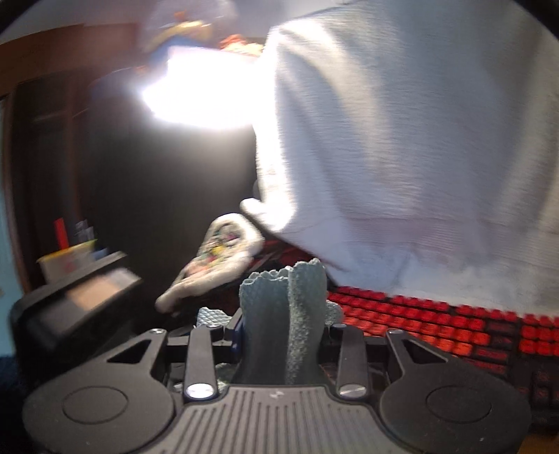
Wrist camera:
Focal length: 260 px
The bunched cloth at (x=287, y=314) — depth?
9.7 cm.
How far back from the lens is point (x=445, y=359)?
6.2 cm.
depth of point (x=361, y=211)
32.1 cm.
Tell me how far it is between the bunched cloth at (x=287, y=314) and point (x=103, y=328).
10.2 cm.
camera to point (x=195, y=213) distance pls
43.5 cm.
